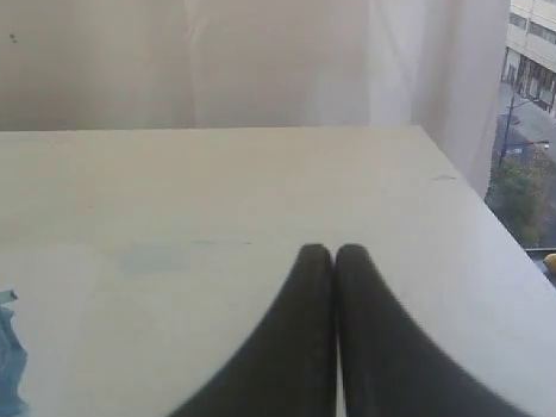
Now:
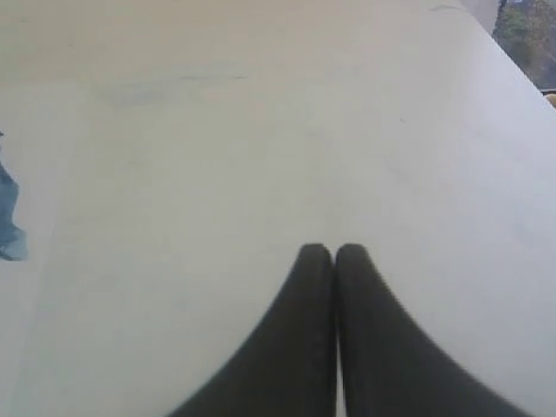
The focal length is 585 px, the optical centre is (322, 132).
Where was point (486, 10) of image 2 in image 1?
[480, 172]
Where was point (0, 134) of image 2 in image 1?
[15, 297]
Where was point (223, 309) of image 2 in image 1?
out of view
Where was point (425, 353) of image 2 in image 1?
on the gripper
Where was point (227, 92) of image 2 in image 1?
[235, 257]
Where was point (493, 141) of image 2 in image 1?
[492, 316]
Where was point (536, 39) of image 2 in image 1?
[538, 190]
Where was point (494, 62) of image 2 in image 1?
[491, 232]
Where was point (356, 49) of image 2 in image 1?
[359, 215]
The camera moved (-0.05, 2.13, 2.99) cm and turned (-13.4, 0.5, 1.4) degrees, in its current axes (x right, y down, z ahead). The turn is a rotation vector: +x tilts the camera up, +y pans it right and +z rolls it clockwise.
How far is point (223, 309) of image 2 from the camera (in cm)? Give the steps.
In image 1: out of view, so can't triangulate
Depth by eye: about 29.7 cm
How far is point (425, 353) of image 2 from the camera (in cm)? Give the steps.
In image 1: it moves with the camera, so can't triangulate
Depth by eye: about 7.8 cm
